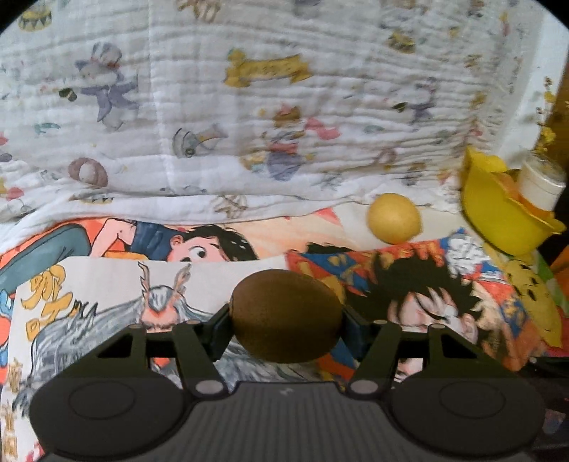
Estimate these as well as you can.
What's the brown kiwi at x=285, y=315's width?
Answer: 5.7 cm.
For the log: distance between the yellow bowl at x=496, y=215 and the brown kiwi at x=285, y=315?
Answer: 35.9 cm.
